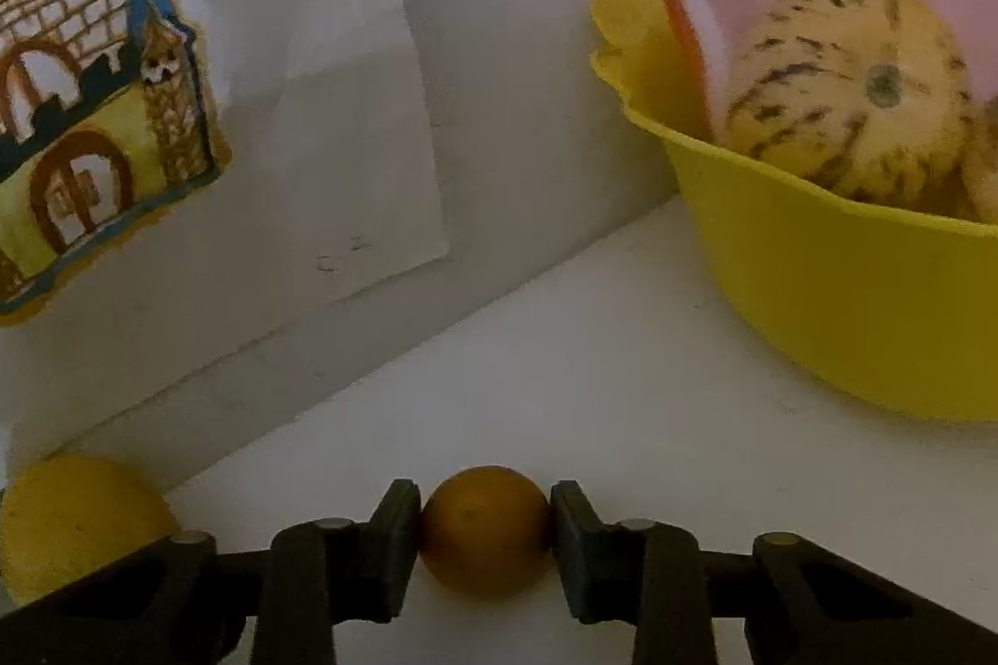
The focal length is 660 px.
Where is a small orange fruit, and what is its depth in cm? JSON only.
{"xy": [484, 531], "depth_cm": 12.6}
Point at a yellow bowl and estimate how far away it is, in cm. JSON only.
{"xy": [917, 333], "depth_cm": 12.0}
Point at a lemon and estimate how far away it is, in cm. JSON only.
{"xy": [78, 522], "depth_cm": 13.3}
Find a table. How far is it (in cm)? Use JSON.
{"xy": [655, 400], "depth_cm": 19.1}
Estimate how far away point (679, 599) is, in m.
0.072
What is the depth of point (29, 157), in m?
0.120
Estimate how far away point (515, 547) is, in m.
0.126
